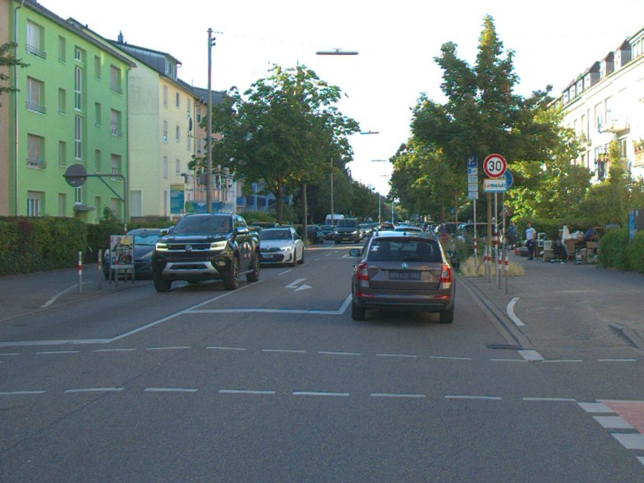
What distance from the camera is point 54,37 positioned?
169 ft

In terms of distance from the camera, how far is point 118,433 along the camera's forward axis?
22.9 ft

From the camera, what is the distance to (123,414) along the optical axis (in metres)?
7.70

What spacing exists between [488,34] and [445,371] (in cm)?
1948

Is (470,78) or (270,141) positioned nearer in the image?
(470,78)

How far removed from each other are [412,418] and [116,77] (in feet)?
193

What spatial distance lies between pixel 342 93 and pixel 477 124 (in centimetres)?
3026

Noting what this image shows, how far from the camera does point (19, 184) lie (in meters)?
47.0

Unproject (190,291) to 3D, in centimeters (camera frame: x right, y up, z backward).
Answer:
(-302, -111, -2223)

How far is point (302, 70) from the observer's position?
184 feet

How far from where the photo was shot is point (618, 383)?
9.47 metres

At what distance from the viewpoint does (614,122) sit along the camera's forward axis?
59.1 metres

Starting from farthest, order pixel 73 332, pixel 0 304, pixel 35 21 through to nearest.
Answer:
1. pixel 35 21
2. pixel 0 304
3. pixel 73 332

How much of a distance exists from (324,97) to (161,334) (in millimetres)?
43877

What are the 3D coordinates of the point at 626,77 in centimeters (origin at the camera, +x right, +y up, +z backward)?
(1898, 973, -5642)

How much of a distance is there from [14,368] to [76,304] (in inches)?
363

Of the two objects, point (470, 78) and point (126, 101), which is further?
point (126, 101)

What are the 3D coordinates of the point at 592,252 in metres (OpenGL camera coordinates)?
(10.34, -0.43, -34.97)

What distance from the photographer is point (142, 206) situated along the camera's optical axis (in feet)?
243

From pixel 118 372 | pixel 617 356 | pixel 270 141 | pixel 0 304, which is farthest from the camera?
pixel 270 141

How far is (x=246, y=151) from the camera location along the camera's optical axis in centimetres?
5411

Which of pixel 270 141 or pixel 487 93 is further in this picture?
pixel 270 141

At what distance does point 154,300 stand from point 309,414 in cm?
1298
